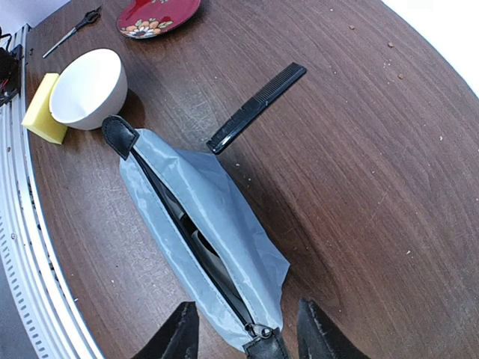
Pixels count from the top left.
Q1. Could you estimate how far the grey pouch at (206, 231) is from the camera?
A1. Around 179 millimeters

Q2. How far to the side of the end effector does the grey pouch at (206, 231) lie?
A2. 28 millimeters to the left

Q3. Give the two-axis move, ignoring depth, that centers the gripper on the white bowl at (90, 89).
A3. 225 millimeters to the left, then 81 millimeters up

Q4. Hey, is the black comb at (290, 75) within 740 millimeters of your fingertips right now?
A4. Yes

